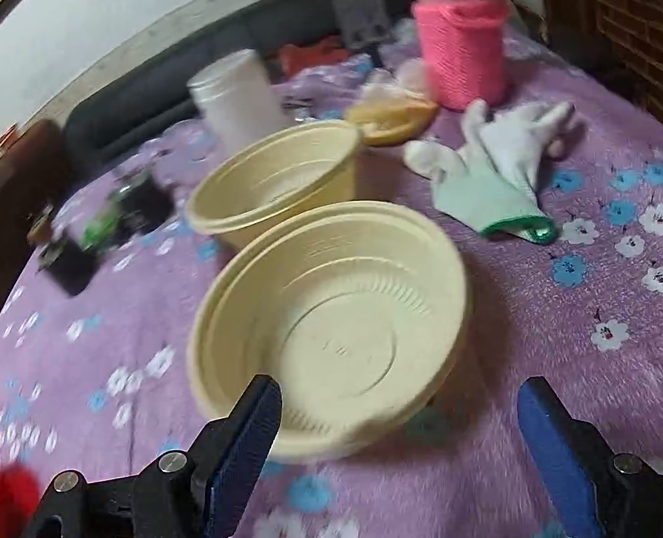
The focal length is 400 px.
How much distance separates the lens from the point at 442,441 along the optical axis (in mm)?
170

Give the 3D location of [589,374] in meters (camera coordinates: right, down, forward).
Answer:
(0.122, 0.052, 0.159)

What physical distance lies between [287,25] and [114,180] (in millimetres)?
932

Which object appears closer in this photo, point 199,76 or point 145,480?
point 145,480

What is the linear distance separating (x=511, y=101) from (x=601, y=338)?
0.250 m

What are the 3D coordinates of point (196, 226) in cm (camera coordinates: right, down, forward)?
(-9.7, -3.0, 27.4)

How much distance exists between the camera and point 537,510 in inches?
5.14

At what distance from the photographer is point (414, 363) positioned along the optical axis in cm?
20.4

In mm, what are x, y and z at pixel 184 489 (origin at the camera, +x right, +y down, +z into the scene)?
(-33, 45, 72)

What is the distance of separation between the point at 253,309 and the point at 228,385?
5.6 centimetres

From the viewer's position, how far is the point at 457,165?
0.900 ft

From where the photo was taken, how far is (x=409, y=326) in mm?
220

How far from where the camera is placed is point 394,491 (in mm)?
163

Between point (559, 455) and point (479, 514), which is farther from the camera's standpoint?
point (479, 514)

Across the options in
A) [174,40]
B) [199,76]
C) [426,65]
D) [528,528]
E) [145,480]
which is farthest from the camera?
[174,40]

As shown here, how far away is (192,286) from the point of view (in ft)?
1.039

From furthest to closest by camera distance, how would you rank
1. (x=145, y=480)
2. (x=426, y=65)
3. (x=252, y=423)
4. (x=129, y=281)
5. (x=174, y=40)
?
(x=174, y=40), (x=129, y=281), (x=426, y=65), (x=252, y=423), (x=145, y=480)

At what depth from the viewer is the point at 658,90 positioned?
66.8 cm

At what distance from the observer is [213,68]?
1.370 ft

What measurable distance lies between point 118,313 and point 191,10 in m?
1.526

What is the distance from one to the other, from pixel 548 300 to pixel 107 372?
335 mm

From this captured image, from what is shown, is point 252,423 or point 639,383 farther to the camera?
point 639,383

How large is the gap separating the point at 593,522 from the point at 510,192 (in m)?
0.216
